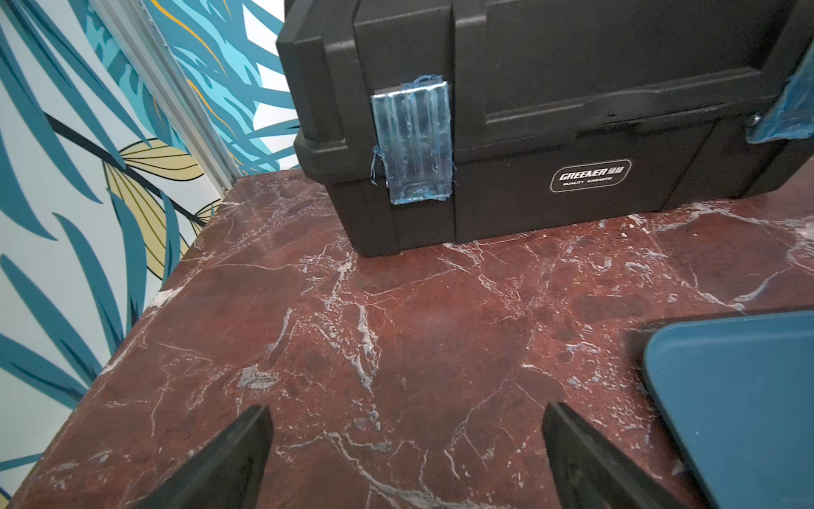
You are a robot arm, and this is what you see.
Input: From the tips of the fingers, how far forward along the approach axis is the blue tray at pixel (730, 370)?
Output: approximately 5.6cm
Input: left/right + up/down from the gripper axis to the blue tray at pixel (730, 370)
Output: 18.9cm right, 4.4cm down
